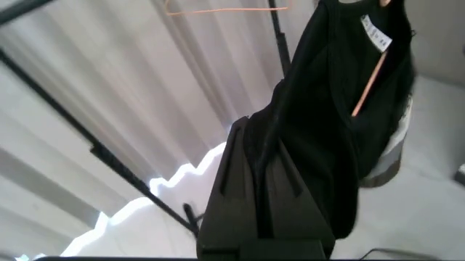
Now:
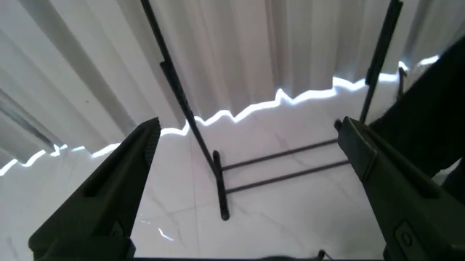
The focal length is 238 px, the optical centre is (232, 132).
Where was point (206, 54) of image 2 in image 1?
[146, 117]
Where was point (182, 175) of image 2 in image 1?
[159, 241]
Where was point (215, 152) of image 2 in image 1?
[185, 205]
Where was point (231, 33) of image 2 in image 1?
[162, 92]
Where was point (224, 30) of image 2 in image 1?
[155, 92]
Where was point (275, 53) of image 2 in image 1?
[210, 95]
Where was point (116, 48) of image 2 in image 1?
[53, 141]
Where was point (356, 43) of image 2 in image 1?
[278, 65]
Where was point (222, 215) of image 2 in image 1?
out of view
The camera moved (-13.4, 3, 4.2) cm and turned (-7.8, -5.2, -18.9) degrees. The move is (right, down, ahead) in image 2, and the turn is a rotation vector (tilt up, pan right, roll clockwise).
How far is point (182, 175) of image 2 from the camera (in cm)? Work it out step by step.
Same point in image 1: (159, 241)
Lens distortion: small
Corrected for the turn = (159, 241) rotated by (7.8, 5.2, 18.9) degrees = (160, 179)
Disparity in x = 160 - 182 = -22 px
Pixels from centre = 160 - 232 = -72 px
Depth = (focal length * move right - pixels from centre * move ahead) / disparity = (238 * (-13.4) - (-72) * 4.2) / (-22) = (-3189.2 - (-302.4)) / (-22) = -2886.8 / (-22) = 131.2 cm
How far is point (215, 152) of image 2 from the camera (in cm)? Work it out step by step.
Same point in image 1: (185, 205)
Lens distortion: small
Corrected for the turn = (185, 205) rotated by (7.8, 5.2, 18.9) degrees = (193, 156)
Disparity in x = 193 - 215 = -22 px
Pixels from centre = 193 - 232 = -39 px
Depth = (focal length * move right - pixels from centre * move ahead) / disparity = (238 * (-13.4) - (-39) * 4.2) / (-22) = (-3189.2 - (-163.8)) / (-22) = -3025.4 / (-22) = 137.5 cm
